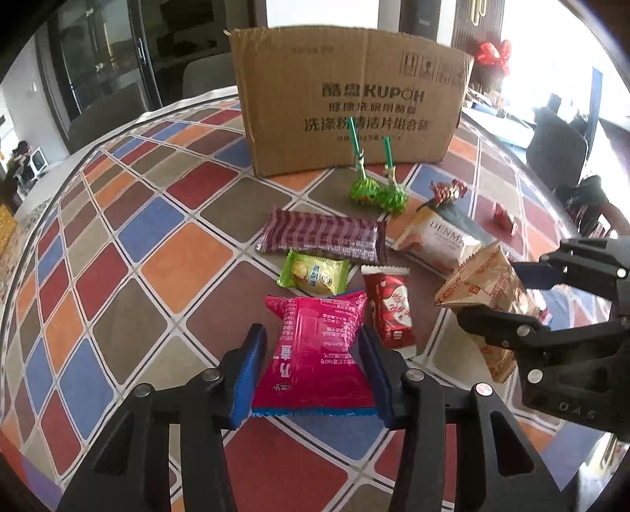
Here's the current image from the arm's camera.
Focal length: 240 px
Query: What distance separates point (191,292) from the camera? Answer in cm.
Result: Approximately 16.2 cm
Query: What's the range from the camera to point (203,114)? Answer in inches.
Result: Approximately 14.7 in
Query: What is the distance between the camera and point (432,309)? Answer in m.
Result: Approximately 0.153 m
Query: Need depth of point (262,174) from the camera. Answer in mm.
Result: Approximately 221 mm
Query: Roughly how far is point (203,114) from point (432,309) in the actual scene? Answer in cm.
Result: Approximately 49.6 cm
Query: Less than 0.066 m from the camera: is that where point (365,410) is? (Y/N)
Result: N
